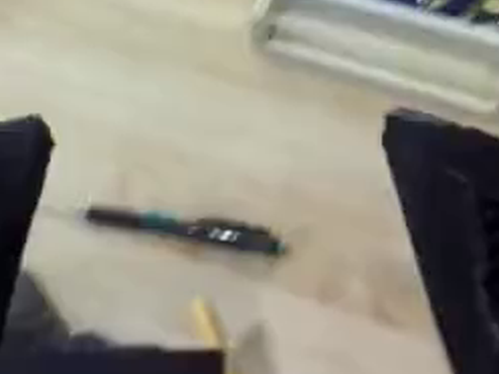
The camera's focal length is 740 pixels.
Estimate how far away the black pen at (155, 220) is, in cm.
48.3
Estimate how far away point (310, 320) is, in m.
0.446
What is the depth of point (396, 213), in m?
0.475
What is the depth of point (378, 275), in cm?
45.6
